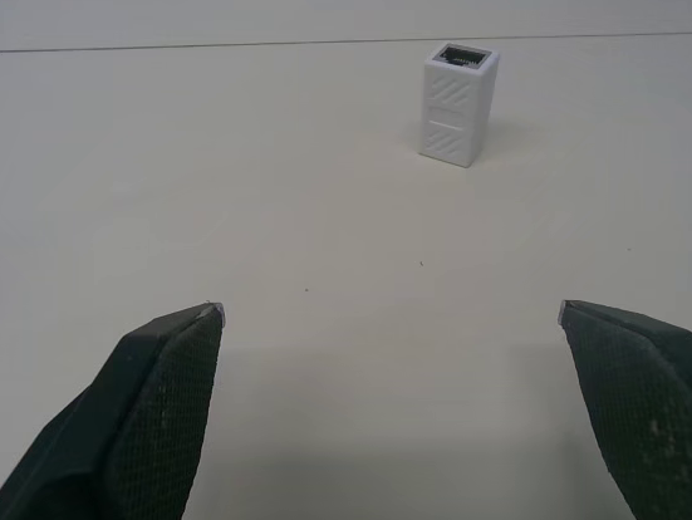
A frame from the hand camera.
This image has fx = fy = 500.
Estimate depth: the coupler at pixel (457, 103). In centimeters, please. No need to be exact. 17 centimetres
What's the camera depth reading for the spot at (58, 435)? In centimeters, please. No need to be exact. 6 centimetres
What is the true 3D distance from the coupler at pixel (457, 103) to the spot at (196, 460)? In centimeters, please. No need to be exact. 13 centimetres
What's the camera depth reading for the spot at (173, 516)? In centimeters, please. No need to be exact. 7 centimetres
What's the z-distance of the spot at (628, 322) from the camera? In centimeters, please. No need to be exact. 8 centimetres
